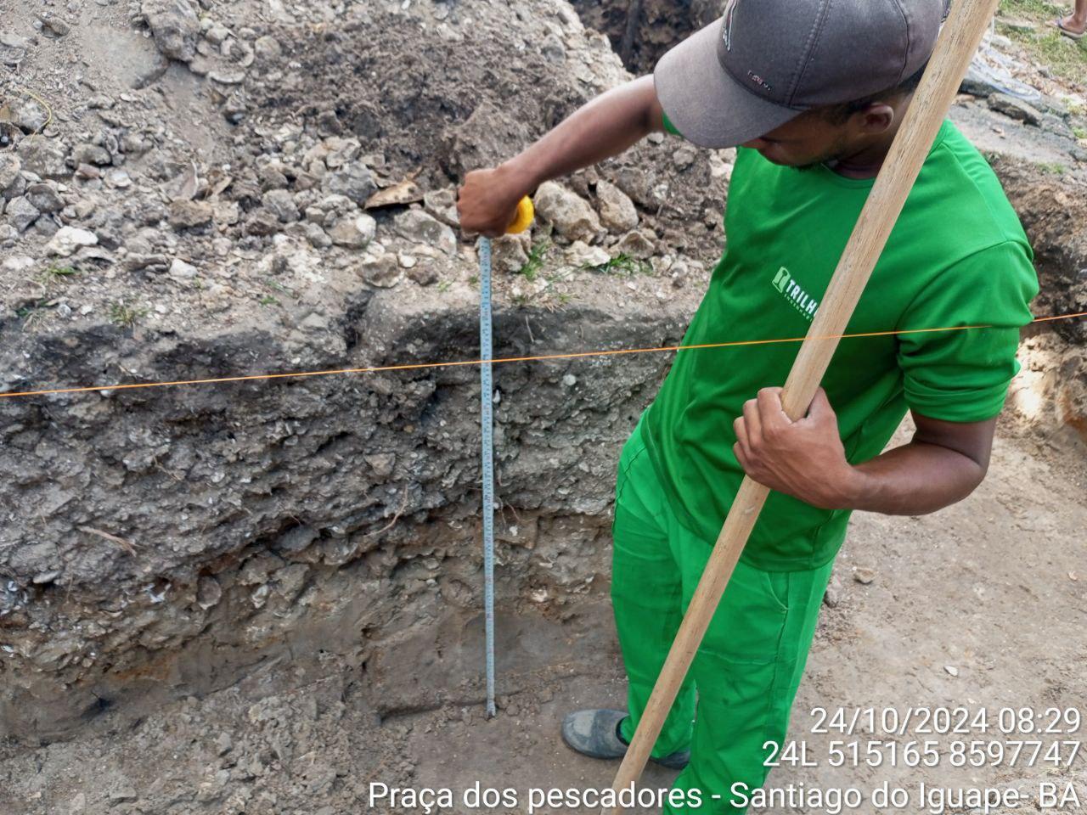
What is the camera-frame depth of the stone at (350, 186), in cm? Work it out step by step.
Opposite edges: (328, 173), (375, 192)
Physical size across the line of sight ~ 17.7 cm
Apparent size = sqrt((375 - 328)**2 + (192 - 173)**2) = 51 px
Focal length ~ 800 px
Distance from the camera = focal length * physical size / apparent size = 800 * 17.7 / 51 = 277.6 cm
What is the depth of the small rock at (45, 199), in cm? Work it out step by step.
Opposite edges: (26, 197), (62, 197)
Physical size across the line of sight ~ 10.9 cm
Apparent size = 62 - 26 = 36 px
Distance from the camera = focal length * physical size / apparent size = 800 * 10.9 / 36 = 242.2 cm
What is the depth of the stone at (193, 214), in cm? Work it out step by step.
Opposite edges: (168, 214), (213, 214)
Physical size across the line of sight ~ 14.3 cm
Apparent size = 213 - 168 = 45 px
Distance from the camera = focal length * physical size / apparent size = 800 * 14.3 / 45 = 254.2 cm
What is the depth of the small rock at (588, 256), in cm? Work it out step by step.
Opposite edges: (565, 250), (609, 263)
Physical size across the line of sight ~ 15.9 cm
Apparent size = sqrt((609 - 565)**2 + (263 - 250)**2) = 46 px
Distance from the camera = focal length * physical size / apparent size = 800 * 15.9 / 46 = 276.5 cm
